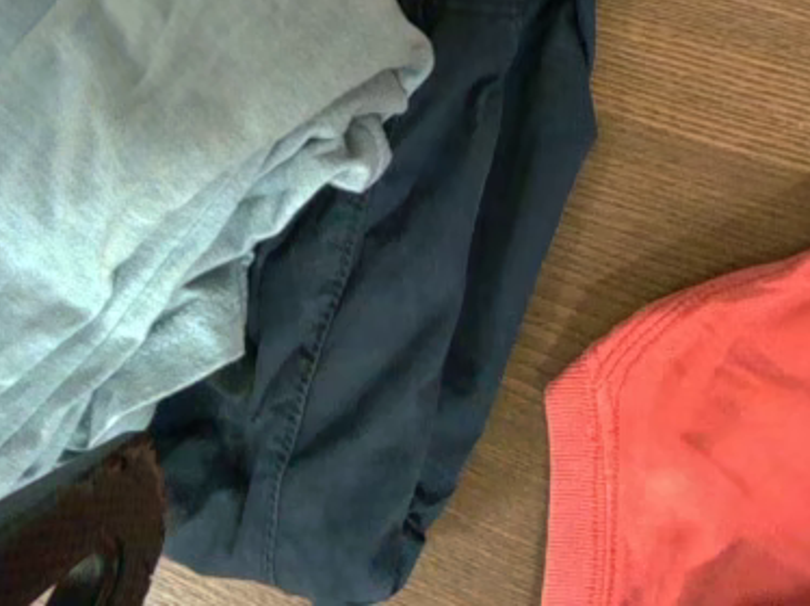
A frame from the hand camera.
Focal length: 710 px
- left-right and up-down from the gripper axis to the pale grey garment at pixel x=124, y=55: left: 9.9 centimetres and up: 3.1 centimetres
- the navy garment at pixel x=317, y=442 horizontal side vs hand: left
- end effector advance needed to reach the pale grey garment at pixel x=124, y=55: 10.9 centimetres
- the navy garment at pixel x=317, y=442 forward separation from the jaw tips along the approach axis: 8.6 centimetres
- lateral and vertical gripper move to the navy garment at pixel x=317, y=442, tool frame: left: 5.6 centimetres and down: 7.8 centimetres
